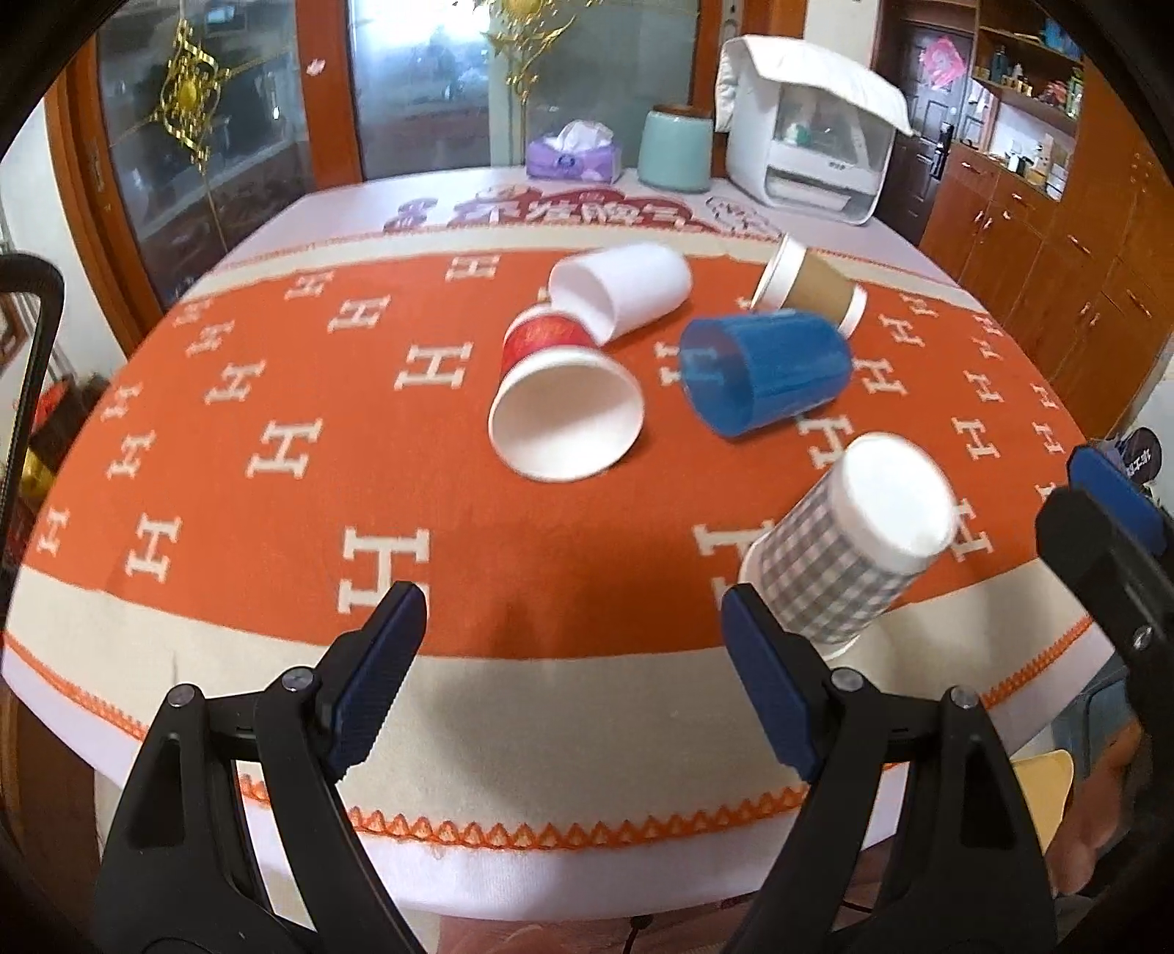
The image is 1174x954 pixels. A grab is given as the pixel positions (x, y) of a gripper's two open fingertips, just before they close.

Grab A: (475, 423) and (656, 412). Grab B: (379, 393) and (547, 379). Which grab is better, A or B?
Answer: A

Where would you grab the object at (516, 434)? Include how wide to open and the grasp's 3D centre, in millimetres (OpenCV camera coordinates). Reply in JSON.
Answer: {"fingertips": [[462, 384], [632, 368]], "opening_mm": 90, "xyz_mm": [-14, -45, 231]}

